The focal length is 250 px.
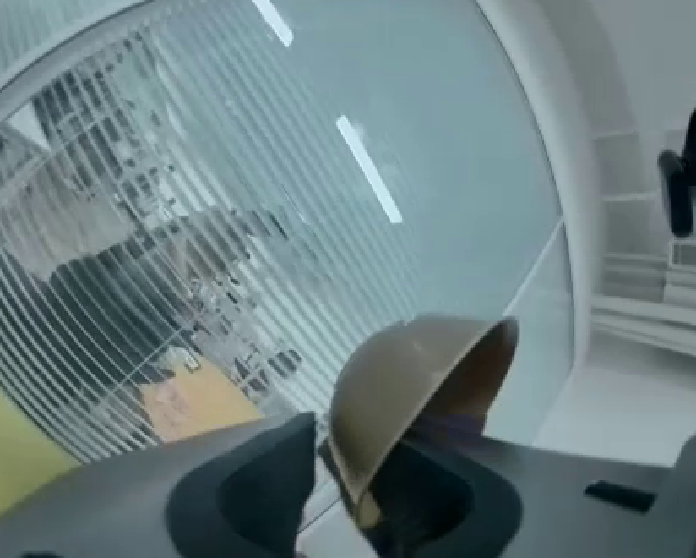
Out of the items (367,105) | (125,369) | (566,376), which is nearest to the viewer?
(125,369)

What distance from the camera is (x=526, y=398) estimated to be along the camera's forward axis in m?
0.91

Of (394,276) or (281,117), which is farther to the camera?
(394,276)

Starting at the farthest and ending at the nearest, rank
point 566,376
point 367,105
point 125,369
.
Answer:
point 566,376
point 367,105
point 125,369

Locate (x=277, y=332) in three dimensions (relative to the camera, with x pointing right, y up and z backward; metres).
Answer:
(-0.116, -0.088, -0.407)

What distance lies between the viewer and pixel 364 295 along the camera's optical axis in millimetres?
477

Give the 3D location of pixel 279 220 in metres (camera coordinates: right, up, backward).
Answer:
(-0.108, 0.093, -0.392)

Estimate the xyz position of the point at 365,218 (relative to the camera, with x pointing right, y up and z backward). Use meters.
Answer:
(0.033, 0.111, -0.464)

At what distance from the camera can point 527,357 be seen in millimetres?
847

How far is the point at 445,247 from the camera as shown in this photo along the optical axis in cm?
56.8

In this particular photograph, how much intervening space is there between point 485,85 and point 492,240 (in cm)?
47.6

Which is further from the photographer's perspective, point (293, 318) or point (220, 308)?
point (293, 318)

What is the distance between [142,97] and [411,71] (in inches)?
21.03

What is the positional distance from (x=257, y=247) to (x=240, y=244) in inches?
1.04

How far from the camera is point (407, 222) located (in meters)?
0.51

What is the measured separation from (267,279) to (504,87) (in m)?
0.94

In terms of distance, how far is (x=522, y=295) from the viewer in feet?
2.52

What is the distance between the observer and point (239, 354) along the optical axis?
1.248 feet

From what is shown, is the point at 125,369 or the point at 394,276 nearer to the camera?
the point at 125,369

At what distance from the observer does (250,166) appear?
0.36m

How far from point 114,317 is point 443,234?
64.1 cm

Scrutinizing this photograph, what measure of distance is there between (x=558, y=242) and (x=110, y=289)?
4.503 ft

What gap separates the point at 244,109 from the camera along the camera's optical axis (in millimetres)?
345
